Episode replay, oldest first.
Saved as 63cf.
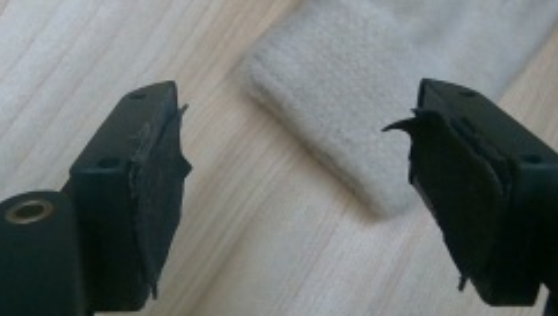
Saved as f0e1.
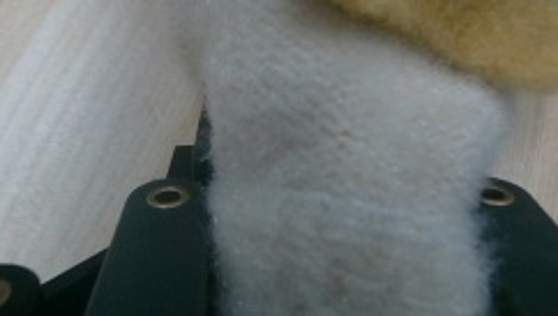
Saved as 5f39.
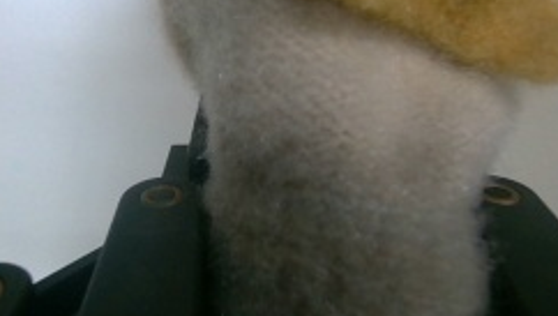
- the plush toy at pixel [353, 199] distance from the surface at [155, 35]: 13 centimeters
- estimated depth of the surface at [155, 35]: 17 centimeters
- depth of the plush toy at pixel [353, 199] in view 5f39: 7 centimeters
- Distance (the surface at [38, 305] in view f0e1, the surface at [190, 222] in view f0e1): 2 centimeters
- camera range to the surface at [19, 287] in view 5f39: 6 centimeters
